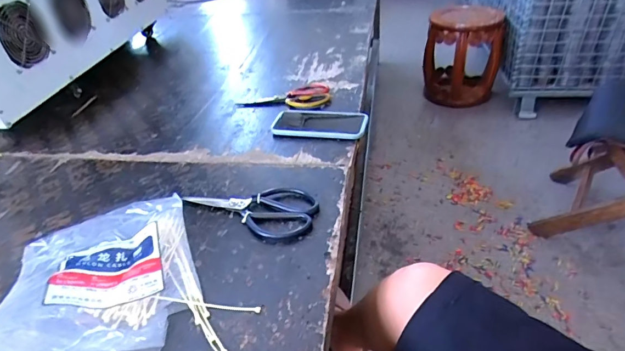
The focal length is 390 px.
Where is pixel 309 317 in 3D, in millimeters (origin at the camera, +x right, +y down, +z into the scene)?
(-3, 148, 413)

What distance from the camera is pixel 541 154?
1.436 meters

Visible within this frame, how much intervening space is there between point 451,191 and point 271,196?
3.142 feet

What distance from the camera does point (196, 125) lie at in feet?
2.607

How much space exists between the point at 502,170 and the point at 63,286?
137.7 cm

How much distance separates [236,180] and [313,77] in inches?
16.21

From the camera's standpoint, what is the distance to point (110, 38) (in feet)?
3.342

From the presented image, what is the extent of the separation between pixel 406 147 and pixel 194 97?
934mm

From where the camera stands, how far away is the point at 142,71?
1092 millimetres

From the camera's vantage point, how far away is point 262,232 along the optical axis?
1.688ft

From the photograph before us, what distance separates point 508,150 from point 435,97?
457 millimetres

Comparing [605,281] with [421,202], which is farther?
[421,202]

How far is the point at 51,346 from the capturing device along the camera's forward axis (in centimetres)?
36.0

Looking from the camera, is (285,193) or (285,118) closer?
(285,193)

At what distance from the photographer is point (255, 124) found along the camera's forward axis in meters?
0.765

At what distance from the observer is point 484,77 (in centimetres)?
176.7

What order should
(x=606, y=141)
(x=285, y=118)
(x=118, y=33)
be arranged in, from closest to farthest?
(x=285, y=118) < (x=606, y=141) < (x=118, y=33)

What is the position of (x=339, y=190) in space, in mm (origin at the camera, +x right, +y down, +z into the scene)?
(40, 21, 576)

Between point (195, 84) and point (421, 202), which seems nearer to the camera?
point (195, 84)

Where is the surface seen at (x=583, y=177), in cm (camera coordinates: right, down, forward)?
(88.5, 0.6, 128.8)

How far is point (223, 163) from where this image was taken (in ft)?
2.152

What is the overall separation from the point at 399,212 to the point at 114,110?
34.88 inches

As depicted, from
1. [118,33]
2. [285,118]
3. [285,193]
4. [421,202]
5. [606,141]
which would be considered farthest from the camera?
[421,202]
